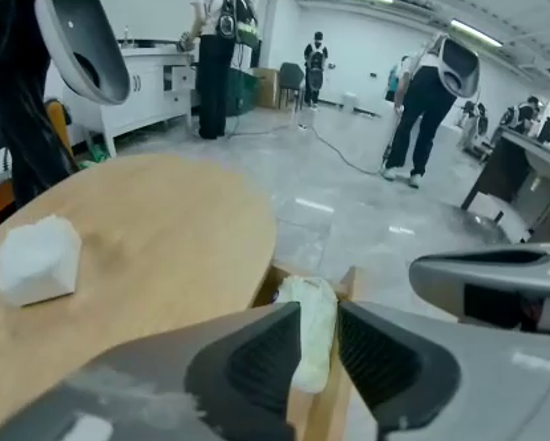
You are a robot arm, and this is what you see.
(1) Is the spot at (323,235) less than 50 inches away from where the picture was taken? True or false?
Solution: True
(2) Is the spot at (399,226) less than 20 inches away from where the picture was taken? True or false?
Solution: False
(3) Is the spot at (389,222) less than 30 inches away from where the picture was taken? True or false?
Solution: False
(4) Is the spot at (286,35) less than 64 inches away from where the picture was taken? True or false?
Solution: False
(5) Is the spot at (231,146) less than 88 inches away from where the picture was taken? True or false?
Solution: True
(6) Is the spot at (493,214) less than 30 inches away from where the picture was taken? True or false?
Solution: False
